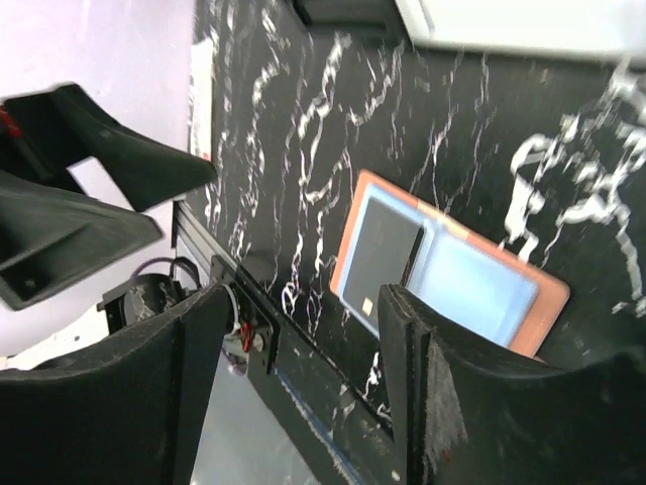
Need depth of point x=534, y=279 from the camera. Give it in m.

I'd estimate 0.190 m.

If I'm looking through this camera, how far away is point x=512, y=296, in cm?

About 19.7 cm from the camera.

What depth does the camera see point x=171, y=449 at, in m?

Close to 0.083 m.

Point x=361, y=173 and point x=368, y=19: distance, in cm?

Roughly 9.9 cm in a straight line.

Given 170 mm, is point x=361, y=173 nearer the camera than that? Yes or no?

no

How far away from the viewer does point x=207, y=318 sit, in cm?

That's 11.2 cm.

